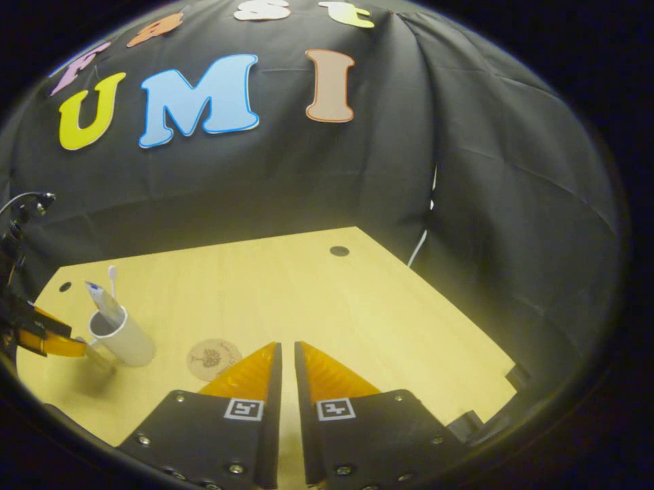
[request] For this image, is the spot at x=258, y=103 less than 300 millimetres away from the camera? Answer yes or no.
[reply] No.
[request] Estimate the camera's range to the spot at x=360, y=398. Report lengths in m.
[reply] Around 0.070 metres.
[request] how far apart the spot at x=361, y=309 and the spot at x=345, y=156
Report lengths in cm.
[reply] Around 49.4 centimetres.
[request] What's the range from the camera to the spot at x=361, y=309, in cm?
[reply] Around 40.7 centimetres.
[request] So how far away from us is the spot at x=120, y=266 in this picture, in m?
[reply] Around 0.446 metres.
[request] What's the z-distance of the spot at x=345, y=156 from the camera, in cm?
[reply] Around 63.6 centimetres.
